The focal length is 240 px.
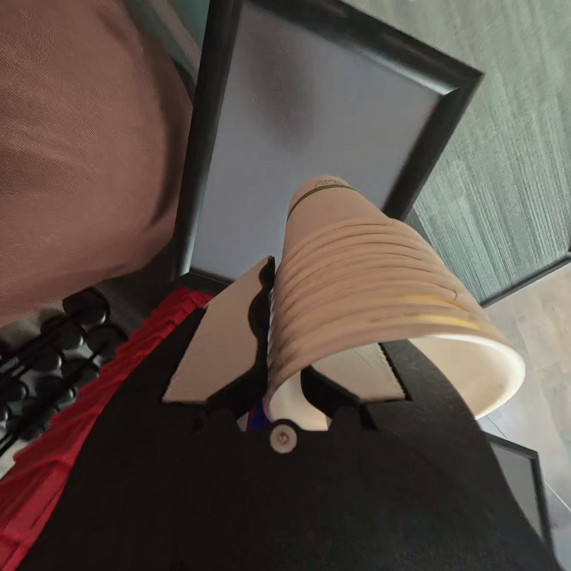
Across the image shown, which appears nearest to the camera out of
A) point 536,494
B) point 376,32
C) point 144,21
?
point 376,32

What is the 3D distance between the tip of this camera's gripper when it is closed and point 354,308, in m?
0.086

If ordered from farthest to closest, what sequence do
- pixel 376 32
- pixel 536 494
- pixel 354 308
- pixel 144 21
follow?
1. pixel 144 21
2. pixel 536 494
3. pixel 376 32
4. pixel 354 308

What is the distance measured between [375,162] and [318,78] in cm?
9.6

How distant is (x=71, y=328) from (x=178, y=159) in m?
1.633

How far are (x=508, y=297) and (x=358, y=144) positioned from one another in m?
1.807

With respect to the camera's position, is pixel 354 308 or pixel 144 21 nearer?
pixel 354 308

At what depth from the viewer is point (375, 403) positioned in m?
0.063

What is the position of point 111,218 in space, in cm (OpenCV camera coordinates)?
(-19.6, -7.5, 26.9)

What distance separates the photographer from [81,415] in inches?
19.41

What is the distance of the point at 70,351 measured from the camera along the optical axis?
1.543 metres

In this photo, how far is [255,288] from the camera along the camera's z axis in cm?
10.6

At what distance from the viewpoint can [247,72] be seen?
22.3 centimetres

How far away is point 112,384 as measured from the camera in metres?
0.575

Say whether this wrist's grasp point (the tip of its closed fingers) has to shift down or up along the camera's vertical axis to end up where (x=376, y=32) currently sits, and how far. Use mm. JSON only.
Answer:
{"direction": "up", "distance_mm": 205}

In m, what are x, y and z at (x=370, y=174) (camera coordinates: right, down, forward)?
(0.092, -0.120, 0.260)

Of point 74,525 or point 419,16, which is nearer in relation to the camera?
point 74,525

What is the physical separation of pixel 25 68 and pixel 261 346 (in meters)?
0.247

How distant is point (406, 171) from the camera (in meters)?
0.256

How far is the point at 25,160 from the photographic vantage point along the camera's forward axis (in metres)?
0.176

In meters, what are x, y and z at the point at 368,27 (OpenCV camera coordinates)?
(0.072, -0.222, 0.206)

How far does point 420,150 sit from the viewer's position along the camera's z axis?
0.811 feet

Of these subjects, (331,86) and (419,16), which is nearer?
(331,86)

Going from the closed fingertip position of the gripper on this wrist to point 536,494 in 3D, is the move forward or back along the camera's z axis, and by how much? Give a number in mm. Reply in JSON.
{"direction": "forward", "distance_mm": 501}

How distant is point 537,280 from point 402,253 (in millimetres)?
1992

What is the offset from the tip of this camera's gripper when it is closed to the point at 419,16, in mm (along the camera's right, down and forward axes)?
(543, -1075, 816)

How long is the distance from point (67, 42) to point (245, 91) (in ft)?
0.438
